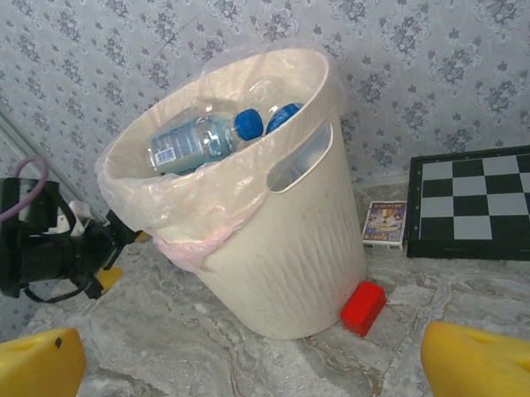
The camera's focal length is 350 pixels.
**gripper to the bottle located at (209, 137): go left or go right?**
Left.

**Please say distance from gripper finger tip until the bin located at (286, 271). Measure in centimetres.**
27.4 centimetres.

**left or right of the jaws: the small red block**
Right.

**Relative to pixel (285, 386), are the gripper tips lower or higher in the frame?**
Higher.

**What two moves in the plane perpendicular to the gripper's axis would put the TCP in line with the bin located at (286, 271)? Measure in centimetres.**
Right 3.9 centimetres; down 13.9 centimetres.

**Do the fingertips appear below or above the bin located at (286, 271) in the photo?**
Below.

